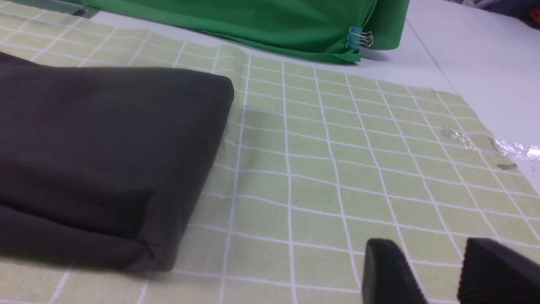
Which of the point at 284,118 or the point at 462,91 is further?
the point at 462,91

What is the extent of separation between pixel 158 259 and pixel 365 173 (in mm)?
231

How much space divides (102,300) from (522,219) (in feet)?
1.24

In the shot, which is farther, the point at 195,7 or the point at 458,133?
the point at 195,7

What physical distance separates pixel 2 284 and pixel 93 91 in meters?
0.19

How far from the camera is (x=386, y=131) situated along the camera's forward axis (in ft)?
1.64

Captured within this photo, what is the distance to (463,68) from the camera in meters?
0.77

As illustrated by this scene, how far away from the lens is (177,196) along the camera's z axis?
0.928 feet

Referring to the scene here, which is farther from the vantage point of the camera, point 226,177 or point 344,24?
point 344,24

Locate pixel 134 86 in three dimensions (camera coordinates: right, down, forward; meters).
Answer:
(-0.128, -0.062, 0.397)

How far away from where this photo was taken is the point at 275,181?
374mm

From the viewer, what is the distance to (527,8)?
50.12 inches

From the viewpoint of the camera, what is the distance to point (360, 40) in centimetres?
69.4

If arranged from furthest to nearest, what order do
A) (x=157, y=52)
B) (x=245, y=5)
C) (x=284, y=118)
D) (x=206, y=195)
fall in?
(x=245, y=5) → (x=157, y=52) → (x=284, y=118) → (x=206, y=195)

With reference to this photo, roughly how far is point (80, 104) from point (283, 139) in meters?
0.20

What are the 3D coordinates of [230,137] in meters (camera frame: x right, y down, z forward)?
(-0.040, -0.015, 0.422)

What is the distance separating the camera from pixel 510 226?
385 millimetres

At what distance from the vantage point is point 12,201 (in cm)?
26.6

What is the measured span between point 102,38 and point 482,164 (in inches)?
19.92

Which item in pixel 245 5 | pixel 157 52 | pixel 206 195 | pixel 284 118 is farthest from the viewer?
pixel 245 5

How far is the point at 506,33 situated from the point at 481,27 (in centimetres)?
7.1

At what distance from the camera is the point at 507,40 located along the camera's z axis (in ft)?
3.33

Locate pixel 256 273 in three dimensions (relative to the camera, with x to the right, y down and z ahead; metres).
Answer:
(-0.009, 0.084, 0.284)
